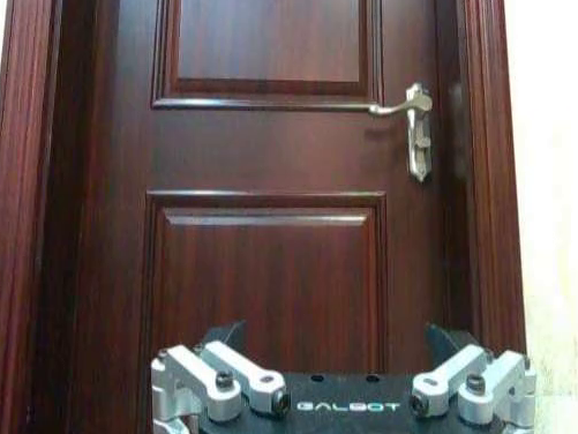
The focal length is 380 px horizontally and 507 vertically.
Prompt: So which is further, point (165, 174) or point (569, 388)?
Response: point (165, 174)

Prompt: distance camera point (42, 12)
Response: roughly 612mm

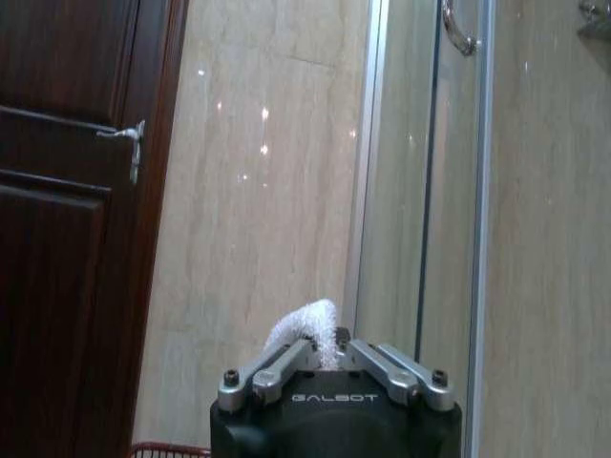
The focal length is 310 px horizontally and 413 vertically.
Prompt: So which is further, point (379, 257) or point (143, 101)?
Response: point (143, 101)

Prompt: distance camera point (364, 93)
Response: roughly 793mm

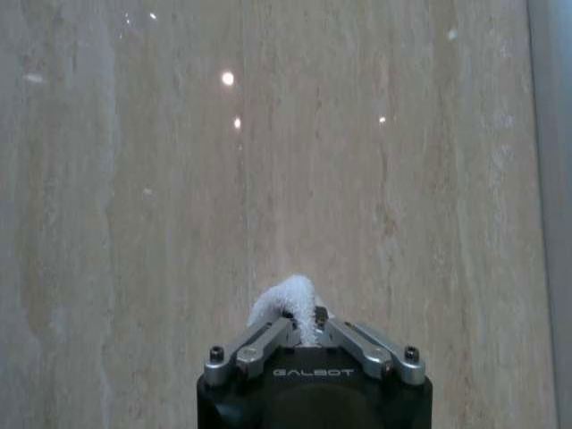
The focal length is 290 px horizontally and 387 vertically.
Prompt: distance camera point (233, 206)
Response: roughly 214mm

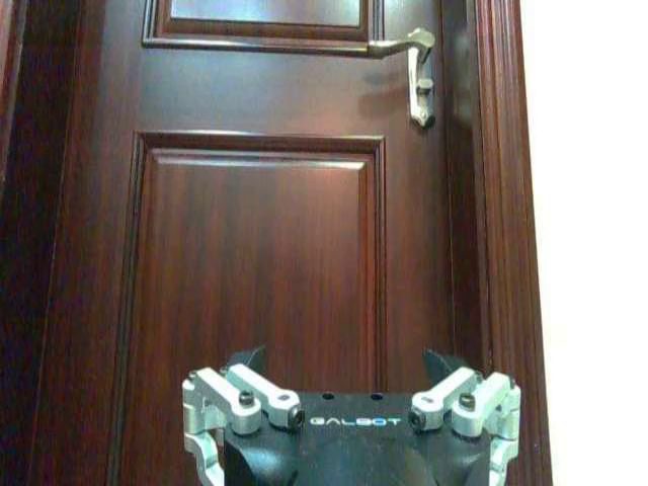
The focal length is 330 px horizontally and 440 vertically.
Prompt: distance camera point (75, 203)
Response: roughly 533mm

